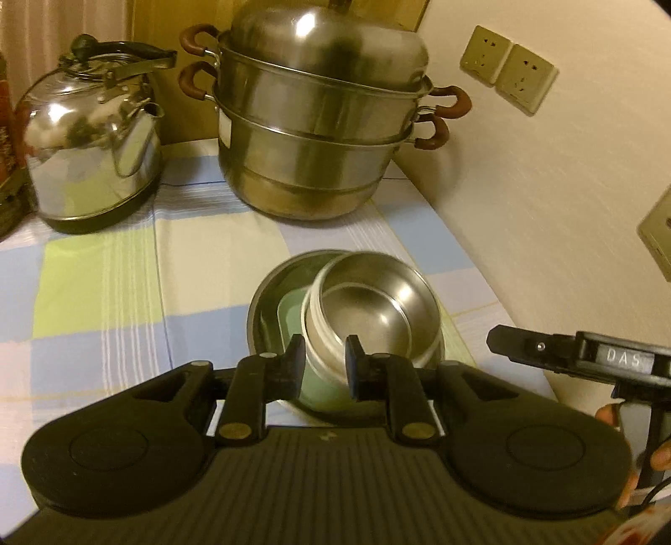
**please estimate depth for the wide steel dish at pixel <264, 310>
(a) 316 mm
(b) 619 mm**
a

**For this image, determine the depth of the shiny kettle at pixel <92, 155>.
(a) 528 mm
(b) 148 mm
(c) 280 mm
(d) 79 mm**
c

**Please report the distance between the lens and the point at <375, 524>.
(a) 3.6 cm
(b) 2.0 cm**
a

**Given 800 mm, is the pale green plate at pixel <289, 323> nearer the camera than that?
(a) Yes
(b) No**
a

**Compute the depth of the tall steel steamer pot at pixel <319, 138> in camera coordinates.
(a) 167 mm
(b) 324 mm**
b

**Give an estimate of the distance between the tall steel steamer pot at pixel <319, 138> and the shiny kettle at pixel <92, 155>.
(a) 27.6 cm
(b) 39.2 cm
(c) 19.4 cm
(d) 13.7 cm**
a

